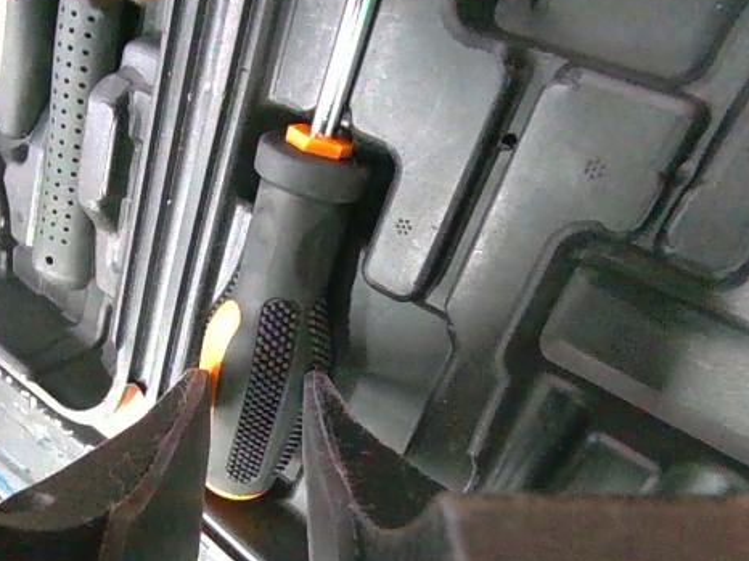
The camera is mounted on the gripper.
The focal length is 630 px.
Q: Of right or left, which half of the picture lacks the part of the tool case near (566, 298)?
A: Left
Q: If this image were split down the middle into two tiles, which tile would lack the part of the tool case near (566, 298), right or left?
A: Left
